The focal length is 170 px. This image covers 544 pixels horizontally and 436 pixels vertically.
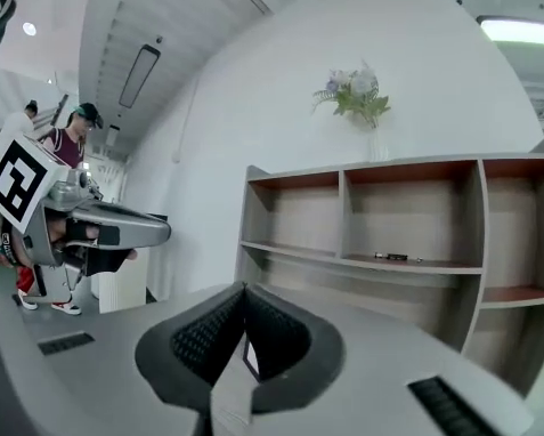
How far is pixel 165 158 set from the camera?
1.615 meters

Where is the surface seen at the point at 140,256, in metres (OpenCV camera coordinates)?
(-0.838, 0.277, 0.928)

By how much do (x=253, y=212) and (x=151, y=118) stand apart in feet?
11.550

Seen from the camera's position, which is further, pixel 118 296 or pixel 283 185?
pixel 118 296

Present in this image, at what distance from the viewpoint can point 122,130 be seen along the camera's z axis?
9.204ft

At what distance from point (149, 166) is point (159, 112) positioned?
1308mm

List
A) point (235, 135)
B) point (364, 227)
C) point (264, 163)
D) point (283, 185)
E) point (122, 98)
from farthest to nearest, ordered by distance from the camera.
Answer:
1. point (122, 98)
2. point (235, 135)
3. point (264, 163)
4. point (283, 185)
5. point (364, 227)

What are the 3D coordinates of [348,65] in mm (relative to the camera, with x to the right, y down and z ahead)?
(362, -637, 562)

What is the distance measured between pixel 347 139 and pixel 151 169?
238.3 cm

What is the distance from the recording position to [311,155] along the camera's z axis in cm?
64.8

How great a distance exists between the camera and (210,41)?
1.249 m

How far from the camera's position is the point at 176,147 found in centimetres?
148.1

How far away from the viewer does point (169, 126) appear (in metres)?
1.771

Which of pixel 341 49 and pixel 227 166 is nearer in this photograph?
pixel 341 49

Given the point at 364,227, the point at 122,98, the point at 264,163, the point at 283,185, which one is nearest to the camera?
the point at 364,227

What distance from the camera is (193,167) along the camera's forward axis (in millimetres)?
1192

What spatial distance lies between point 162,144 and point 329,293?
2334 mm

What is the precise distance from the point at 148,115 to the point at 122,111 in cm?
56.6

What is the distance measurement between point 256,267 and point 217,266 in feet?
1.032

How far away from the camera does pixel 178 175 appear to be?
1340 millimetres

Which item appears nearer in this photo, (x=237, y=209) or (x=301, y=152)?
(x=301, y=152)

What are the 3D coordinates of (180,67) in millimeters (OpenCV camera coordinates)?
(-1148, -1970, 1549)

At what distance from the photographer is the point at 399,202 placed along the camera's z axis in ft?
1.511
